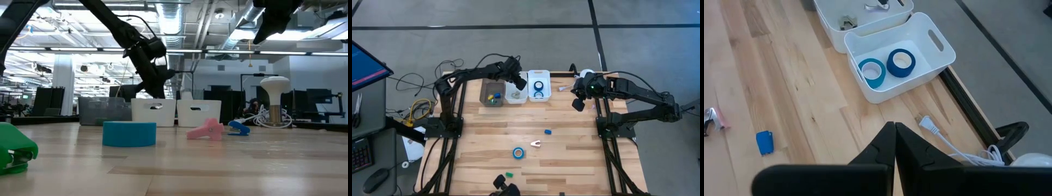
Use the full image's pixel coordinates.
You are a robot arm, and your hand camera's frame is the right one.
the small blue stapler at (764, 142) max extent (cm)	3.9
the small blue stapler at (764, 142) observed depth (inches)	11.8
